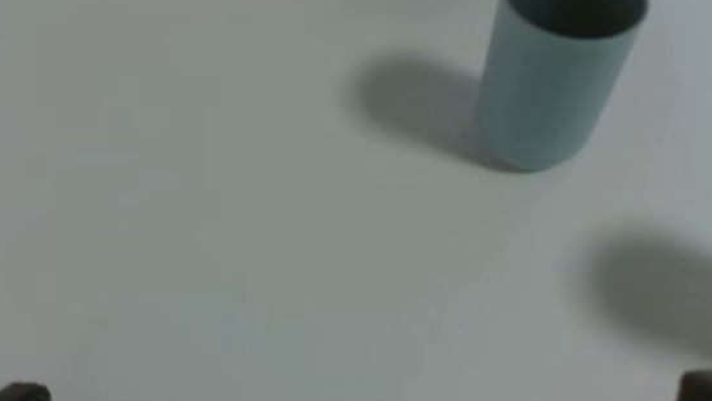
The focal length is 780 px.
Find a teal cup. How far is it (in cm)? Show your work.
Pixel: (562, 58)
Opposite edges: (492, 30), (614, 85)
Apparent span = √((614 - 492)² + (85 - 30)²) = 134 px
True span ≈ 6.7 cm
Distance from the camera = focal length × true span / apparent span = 780 × 6.7 / 134 = 39.0 cm
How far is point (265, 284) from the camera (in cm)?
40.1
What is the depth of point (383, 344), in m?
0.383
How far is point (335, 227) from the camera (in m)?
0.419
